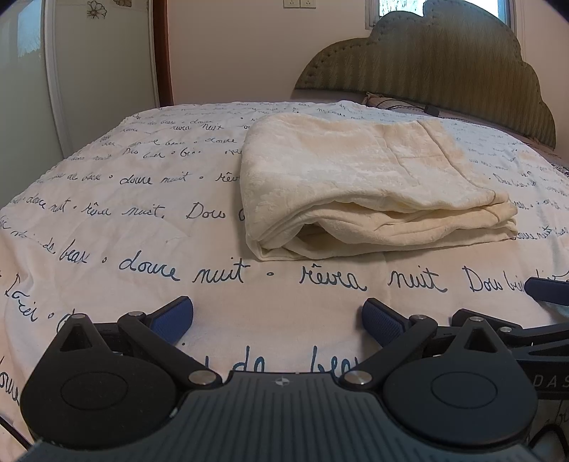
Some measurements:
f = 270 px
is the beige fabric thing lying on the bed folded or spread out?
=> it's folded over into a soft, layered bundle.
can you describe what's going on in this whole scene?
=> a robot's black gripper fingers are in the foreground over a bed covered with a pale sheet that has small dark squiggly marks. a cream piece of cloth sits folded on the bed, and behind it there's a scalloped, padded headboard in a brownish green in front of a window. the walls are a plain light colour, with a pale panel off to the left.
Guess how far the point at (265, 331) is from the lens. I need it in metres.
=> The camera is separated from the point at (265, 331) by 0.130 m.
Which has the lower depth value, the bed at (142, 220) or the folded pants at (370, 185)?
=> Of the two, the bed at (142, 220) and the folded pants at (370, 185), the one nearest the camera is the folded pants.
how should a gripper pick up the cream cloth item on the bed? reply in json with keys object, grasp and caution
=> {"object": "cream cloth item", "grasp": "pinch through all the stacked layers at one edge, then lift slowly", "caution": "it's soft and can come undone, so avoid grabbing only the top layer or catching the sheet below"}
